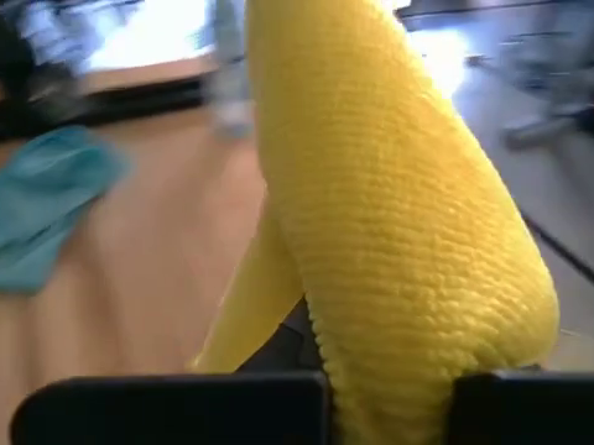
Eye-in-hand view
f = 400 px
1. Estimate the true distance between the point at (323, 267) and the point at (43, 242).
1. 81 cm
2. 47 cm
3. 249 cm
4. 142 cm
2. 47 cm
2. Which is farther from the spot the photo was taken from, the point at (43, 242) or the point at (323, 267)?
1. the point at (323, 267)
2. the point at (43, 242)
2. the point at (43, 242)
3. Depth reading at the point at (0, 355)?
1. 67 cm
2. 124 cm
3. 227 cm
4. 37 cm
4. 37 cm
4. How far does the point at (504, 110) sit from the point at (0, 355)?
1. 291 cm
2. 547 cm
1. 291 cm
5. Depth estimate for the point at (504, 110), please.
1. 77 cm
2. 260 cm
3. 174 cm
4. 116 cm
2. 260 cm
